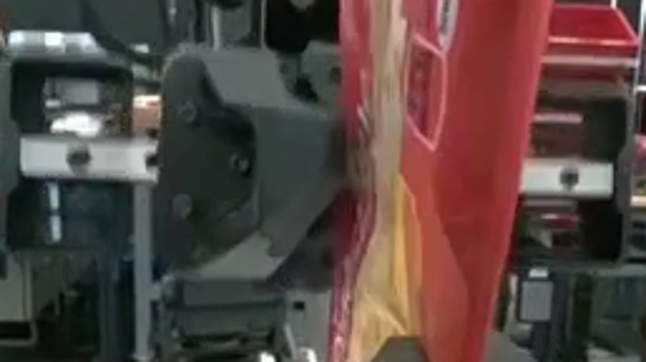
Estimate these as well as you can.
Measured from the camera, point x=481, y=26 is 3.3 in away.
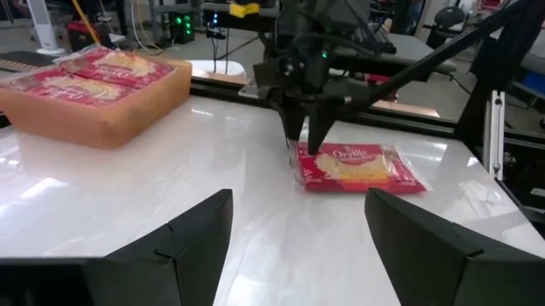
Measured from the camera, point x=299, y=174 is 14.2 in away.
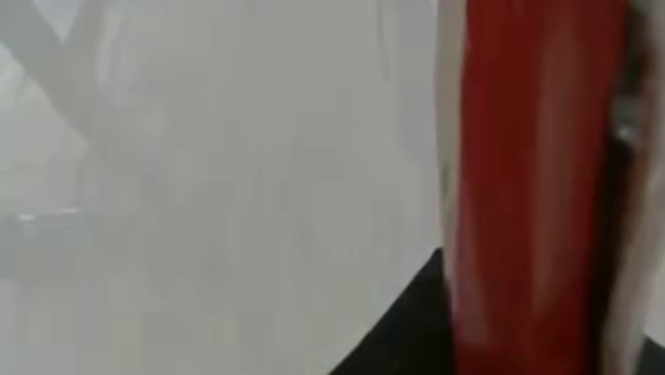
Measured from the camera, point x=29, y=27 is 13.3 in away.
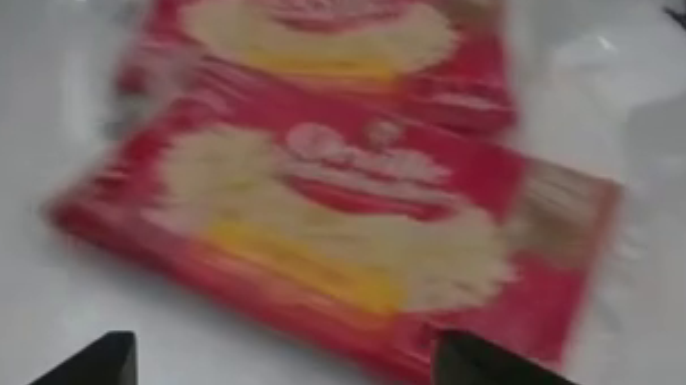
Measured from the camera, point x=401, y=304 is 8.4 in away.
